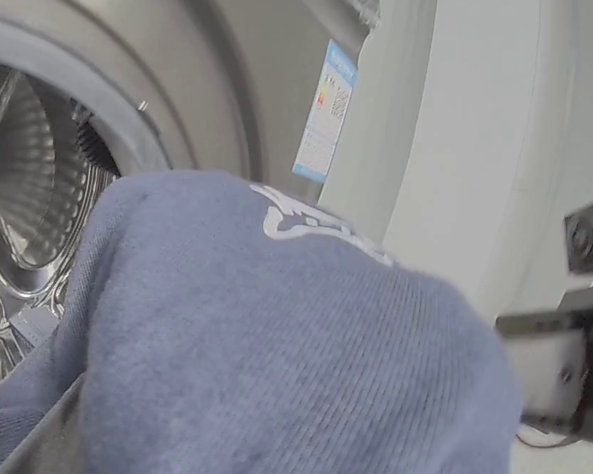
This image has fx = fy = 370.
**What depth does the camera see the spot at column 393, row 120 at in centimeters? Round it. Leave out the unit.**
195

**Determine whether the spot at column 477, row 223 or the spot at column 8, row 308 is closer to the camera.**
spot at column 8, row 308

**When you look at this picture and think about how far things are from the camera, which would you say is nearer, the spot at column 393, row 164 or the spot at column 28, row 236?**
spot at column 28, row 236

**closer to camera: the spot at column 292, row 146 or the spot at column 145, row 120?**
spot at column 145, row 120

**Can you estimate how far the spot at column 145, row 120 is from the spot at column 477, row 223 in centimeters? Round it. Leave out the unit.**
244

